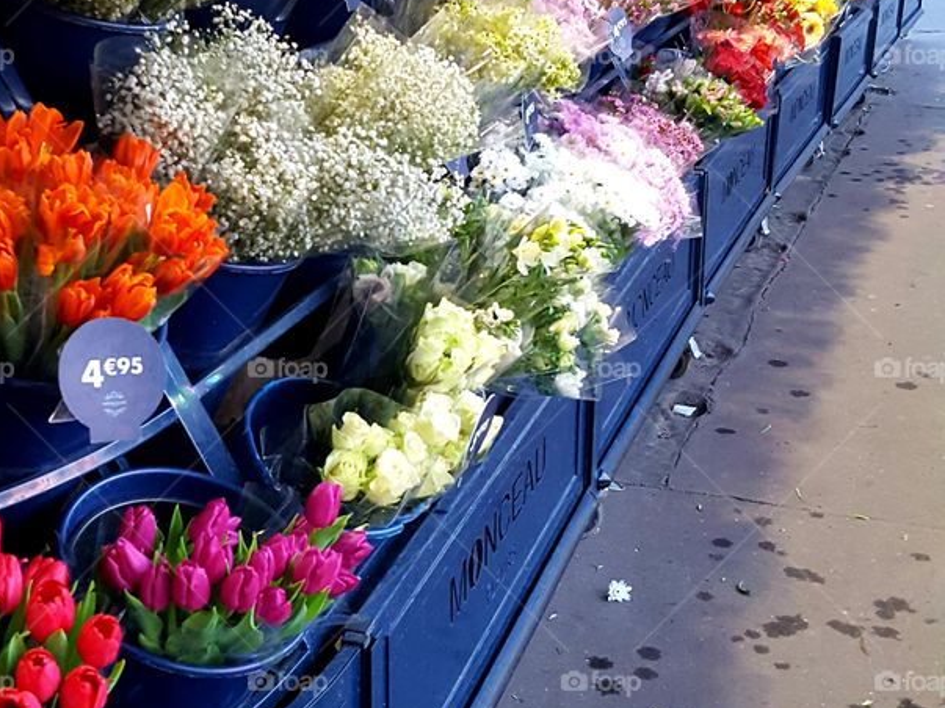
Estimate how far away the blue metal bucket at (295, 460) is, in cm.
189.8
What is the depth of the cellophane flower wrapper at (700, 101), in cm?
387.3
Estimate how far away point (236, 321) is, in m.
1.772
